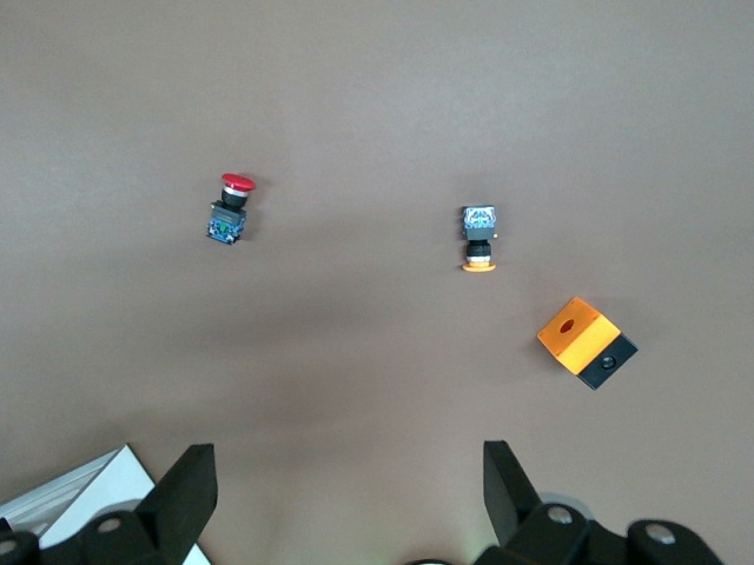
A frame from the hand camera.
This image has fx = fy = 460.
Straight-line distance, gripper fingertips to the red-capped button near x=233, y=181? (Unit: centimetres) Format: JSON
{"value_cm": 43.4}
